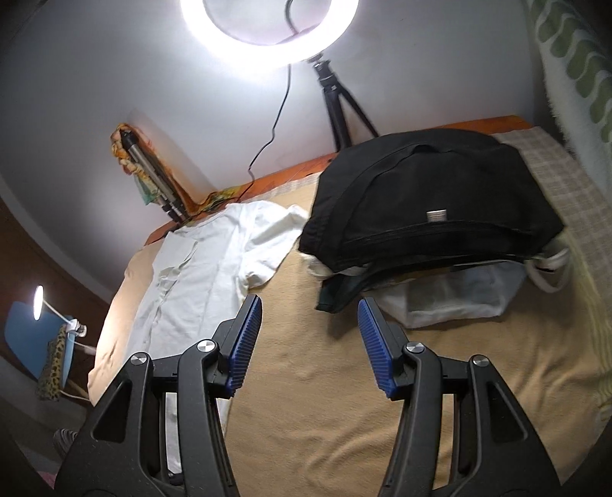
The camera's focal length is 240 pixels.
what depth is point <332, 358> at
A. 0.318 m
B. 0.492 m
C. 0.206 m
C
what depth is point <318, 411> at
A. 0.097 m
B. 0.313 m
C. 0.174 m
C
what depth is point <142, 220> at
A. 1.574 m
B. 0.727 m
B
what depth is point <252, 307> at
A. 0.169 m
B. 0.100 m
B
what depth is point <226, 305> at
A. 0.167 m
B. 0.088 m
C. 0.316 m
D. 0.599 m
C
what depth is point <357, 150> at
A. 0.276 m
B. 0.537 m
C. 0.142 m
A
